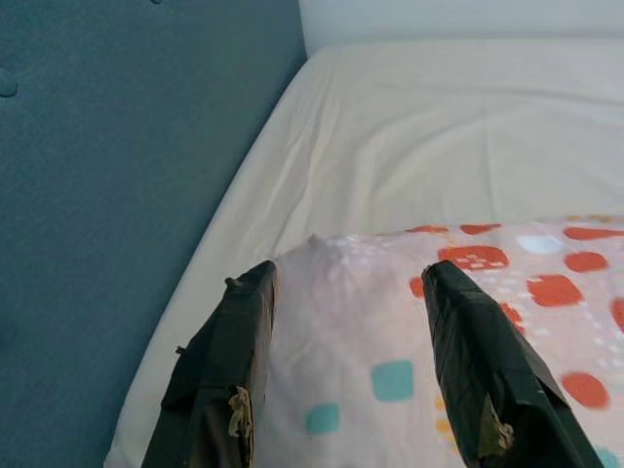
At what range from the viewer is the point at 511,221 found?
1.580ft

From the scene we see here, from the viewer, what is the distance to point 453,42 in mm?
806

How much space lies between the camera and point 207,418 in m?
0.062

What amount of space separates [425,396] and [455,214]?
329 millimetres

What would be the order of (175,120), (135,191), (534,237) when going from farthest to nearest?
(175,120) > (135,191) > (534,237)

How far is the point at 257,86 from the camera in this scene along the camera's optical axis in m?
0.702

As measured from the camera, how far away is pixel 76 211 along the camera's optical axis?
14.62 inches

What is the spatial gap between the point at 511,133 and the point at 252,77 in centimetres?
42.5

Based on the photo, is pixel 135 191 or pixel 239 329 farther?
pixel 135 191

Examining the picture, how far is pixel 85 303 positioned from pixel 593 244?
0.443 metres

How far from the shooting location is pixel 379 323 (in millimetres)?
262

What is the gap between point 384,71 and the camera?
774 mm

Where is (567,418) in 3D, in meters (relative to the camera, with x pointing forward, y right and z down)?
(0.063, 0.040, 0.030)

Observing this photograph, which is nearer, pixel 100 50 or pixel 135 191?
pixel 100 50

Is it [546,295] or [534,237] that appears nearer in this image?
[546,295]

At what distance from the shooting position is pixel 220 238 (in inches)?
22.03

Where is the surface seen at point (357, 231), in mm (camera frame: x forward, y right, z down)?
(520, 58, 3)

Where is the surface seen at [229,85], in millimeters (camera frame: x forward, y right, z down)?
(610, -128, -221)

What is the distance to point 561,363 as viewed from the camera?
0.217 meters

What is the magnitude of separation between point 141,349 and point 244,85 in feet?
1.416

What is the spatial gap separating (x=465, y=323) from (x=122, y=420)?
17.57 inches

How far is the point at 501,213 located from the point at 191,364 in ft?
1.626

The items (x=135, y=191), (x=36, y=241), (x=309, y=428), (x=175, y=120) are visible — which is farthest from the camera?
(x=175, y=120)
